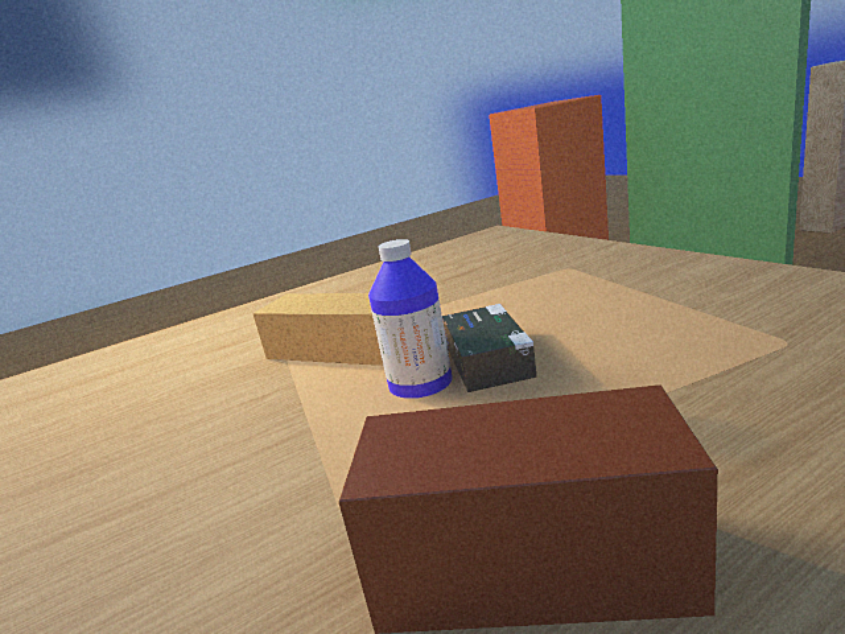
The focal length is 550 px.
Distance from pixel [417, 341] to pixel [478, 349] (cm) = 6.0
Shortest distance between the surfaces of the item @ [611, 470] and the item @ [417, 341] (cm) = 18.2
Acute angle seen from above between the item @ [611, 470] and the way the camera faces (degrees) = 82
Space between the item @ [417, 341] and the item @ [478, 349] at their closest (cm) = 0.8
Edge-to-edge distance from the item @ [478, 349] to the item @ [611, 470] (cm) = 18.1
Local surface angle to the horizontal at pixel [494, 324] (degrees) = 0
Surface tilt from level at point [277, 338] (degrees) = 90
